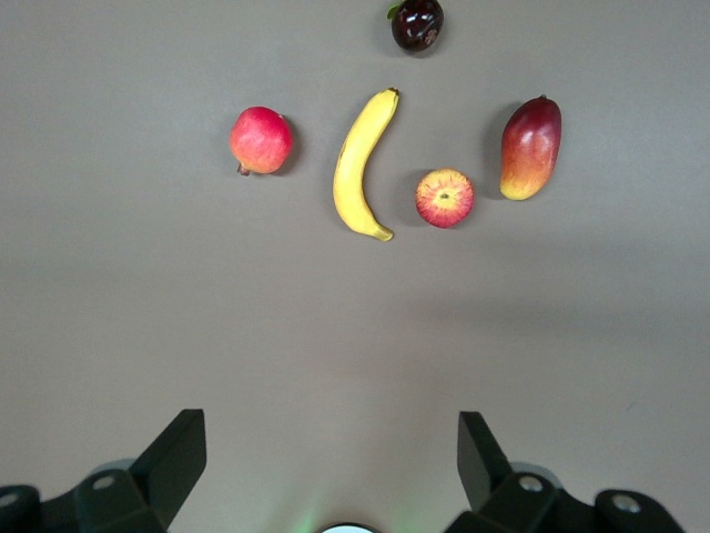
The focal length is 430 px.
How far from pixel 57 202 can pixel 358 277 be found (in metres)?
0.45

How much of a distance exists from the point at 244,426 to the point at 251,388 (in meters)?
0.07

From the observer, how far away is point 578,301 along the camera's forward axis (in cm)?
59.2

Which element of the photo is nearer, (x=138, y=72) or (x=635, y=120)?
(x=635, y=120)

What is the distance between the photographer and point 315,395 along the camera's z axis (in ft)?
2.15

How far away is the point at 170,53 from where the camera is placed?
566mm

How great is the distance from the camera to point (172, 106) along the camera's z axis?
0.58m

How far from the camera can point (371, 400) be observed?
64.9 cm

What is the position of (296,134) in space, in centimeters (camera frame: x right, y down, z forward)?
(-8.3, -18.3, 57.6)

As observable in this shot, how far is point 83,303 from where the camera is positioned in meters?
0.65

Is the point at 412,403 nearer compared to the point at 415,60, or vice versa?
the point at 415,60

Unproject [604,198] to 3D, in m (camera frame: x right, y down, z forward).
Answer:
(0.323, -0.096, 0.561)

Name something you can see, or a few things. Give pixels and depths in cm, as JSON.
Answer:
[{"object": "banana", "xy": [362, 167], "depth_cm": 54.7}, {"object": "apple", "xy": [444, 198], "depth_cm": 51.3}]

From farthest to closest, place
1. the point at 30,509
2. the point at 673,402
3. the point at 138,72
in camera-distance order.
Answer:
1. the point at 673,402
2. the point at 138,72
3. the point at 30,509

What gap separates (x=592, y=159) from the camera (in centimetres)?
55.2

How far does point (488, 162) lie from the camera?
564mm

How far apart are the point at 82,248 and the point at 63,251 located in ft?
0.10

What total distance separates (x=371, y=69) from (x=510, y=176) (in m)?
0.22
